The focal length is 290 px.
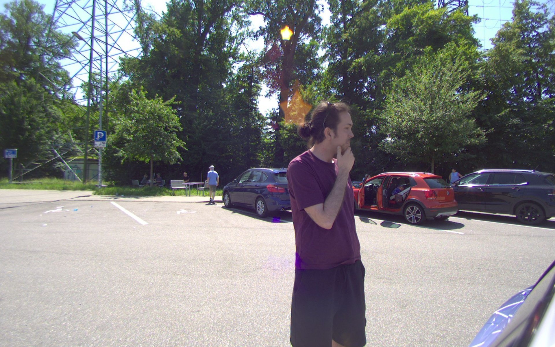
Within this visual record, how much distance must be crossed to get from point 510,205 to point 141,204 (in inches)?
525

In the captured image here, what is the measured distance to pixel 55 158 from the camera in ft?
136

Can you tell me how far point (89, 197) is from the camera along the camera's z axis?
15.2 metres

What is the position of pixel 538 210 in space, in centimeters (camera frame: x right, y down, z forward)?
(773, 112, 836)

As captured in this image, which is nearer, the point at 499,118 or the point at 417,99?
the point at 417,99

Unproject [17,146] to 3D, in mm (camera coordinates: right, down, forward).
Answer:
(-23554, -2108, 26349)

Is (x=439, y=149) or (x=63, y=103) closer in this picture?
(x=439, y=149)

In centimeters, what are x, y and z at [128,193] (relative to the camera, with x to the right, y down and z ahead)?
(-830, 130, 1643)

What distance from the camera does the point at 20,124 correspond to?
26.6 m

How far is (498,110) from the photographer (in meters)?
20.8

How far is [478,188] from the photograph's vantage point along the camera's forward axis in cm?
943

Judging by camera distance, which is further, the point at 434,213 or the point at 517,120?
the point at 517,120

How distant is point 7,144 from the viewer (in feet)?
86.3

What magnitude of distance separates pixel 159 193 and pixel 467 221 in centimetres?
1462

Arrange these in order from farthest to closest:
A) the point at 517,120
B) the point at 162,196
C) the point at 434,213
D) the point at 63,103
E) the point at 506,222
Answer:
the point at 63,103, the point at 517,120, the point at 162,196, the point at 506,222, the point at 434,213

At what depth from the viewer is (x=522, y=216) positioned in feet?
28.1

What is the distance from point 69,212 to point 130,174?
21707 mm

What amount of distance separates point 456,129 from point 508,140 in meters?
7.02

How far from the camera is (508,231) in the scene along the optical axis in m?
7.20

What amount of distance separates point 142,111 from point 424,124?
58.0ft

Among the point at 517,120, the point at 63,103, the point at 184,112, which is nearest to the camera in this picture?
the point at 517,120

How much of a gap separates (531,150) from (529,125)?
1912 millimetres

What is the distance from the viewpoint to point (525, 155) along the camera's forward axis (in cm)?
1998
